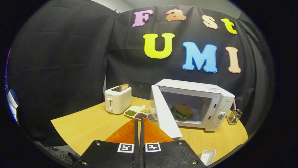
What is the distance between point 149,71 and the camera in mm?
852

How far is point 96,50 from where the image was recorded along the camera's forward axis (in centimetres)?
77.4

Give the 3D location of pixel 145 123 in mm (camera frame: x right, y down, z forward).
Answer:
(-4, 66, 122)

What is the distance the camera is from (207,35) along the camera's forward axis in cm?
63.5

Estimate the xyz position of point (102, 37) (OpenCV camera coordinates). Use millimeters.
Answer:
(-489, -579, 788)

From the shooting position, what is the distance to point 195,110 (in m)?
0.486

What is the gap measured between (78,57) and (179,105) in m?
0.928

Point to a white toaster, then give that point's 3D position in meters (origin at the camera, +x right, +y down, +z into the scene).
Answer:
(117,99), at (-0.165, 0.098, 0.468)

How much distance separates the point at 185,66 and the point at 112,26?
0.978m

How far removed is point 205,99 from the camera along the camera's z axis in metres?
0.426

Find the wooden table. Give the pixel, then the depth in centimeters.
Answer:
(89, 124), 34.4 centimeters

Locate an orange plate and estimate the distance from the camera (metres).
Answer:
(125, 134), 0.091 metres

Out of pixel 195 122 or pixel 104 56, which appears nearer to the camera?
pixel 195 122

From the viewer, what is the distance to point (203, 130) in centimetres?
36.7

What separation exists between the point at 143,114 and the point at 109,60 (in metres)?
0.764

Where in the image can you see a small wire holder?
(234, 116)

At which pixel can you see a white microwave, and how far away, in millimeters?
(210,102), 350 millimeters

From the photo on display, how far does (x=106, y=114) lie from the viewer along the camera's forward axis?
1.551 ft

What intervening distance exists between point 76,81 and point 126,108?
0.566 m

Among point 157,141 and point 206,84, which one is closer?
point 157,141

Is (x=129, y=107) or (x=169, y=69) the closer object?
(x=129, y=107)

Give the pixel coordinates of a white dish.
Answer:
[208,156]

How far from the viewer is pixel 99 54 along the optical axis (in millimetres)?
822
